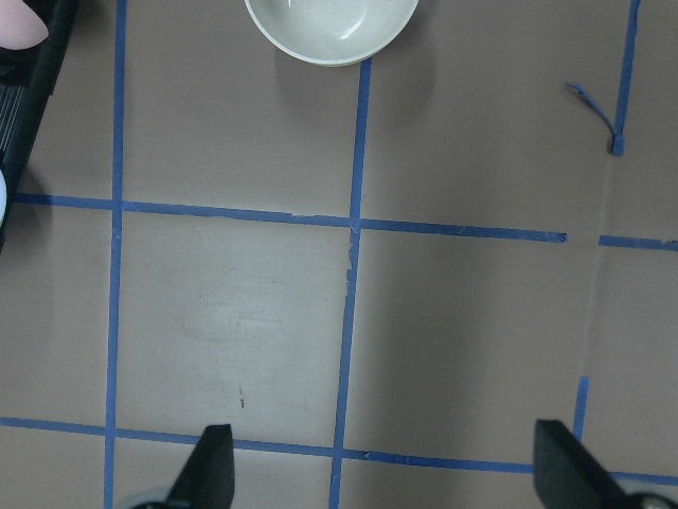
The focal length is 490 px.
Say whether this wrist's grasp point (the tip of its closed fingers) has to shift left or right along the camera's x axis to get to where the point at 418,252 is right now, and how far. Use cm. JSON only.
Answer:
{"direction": "right", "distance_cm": 6.3}

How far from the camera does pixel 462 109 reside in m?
0.467

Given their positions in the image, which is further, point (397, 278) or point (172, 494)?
point (397, 278)

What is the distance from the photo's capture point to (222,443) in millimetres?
134

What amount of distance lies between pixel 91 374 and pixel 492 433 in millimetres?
418

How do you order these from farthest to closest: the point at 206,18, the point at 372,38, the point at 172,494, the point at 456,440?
the point at 456,440 → the point at 206,18 → the point at 372,38 → the point at 172,494

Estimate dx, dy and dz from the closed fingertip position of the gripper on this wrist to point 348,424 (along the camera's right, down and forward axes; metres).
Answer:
(-0.006, 0.116, 0.345)

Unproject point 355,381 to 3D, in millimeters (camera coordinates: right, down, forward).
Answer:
(14, 127, 500)

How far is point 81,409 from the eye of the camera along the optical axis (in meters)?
0.517

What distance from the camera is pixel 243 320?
1.638 ft

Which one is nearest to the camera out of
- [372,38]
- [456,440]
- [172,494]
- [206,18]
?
[172,494]

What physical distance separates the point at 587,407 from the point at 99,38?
0.604 meters

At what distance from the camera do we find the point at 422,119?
1.543ft

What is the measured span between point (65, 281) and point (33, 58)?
0.707ft

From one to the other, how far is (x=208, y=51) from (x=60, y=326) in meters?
0.316

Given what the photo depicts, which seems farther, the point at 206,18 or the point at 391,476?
the point at 391,476

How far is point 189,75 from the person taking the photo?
47.6 cm

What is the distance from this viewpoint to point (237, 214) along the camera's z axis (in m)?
0.488

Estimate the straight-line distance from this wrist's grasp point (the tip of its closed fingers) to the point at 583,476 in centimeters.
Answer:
6.3

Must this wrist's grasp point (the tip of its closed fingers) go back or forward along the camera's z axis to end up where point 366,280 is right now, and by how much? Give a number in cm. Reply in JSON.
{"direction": "forward", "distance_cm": 32.9}

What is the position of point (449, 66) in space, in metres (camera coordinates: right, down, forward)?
(0.102, -0.180, 0.464)

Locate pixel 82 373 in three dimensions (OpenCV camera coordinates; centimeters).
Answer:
(-27.1, 12.2, 51.2)

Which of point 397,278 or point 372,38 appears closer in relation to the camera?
point 372,38

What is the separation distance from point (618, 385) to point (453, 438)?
171 mm

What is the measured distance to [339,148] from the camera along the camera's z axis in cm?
47.7

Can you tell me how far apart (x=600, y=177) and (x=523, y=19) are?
0.164 metres

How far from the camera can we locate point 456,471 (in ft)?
1.659
